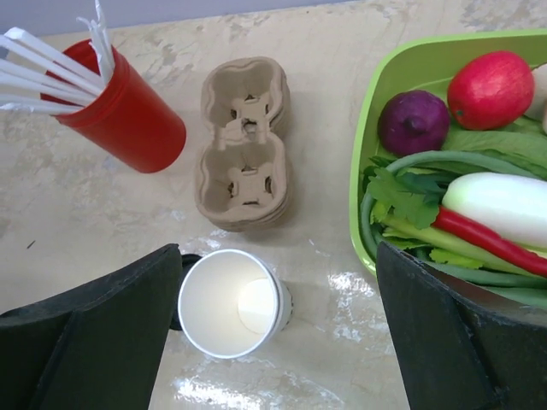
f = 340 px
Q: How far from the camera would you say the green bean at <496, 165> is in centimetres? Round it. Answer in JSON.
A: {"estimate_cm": 31}
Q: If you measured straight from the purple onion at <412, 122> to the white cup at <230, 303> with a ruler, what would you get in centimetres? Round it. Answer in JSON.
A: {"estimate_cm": 28}
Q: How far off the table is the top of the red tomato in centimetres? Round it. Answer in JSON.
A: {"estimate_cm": 9}
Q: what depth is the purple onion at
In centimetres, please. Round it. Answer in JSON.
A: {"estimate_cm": 35}
